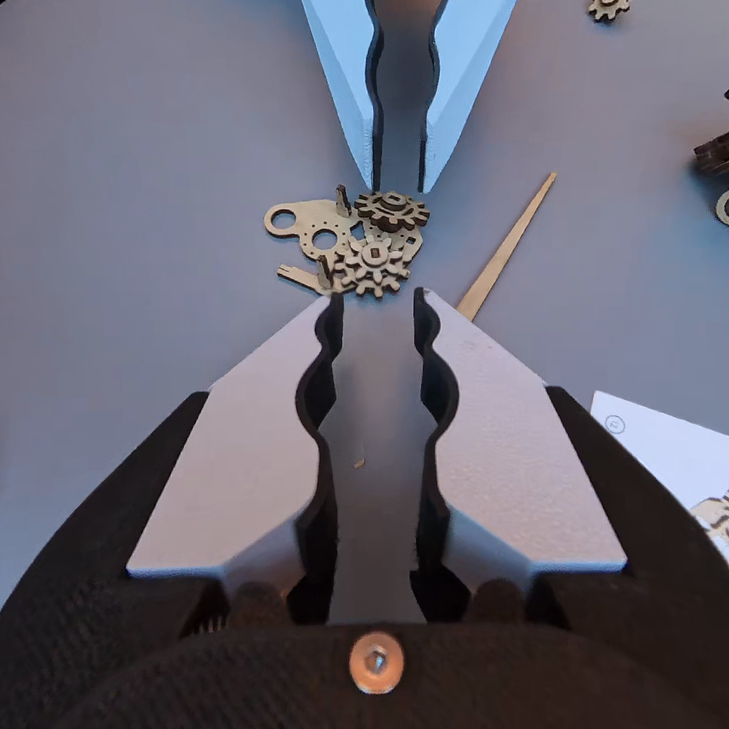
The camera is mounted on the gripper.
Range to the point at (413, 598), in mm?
It's 142 mm away.
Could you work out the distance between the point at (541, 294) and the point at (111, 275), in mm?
The distance is about 168 mm.
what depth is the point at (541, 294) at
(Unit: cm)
Depth: 17.6 cm.
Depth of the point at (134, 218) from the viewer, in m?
It's about 0.196 m away.
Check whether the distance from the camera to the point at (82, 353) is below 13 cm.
no
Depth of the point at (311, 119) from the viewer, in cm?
Depth: 21.3 cm.
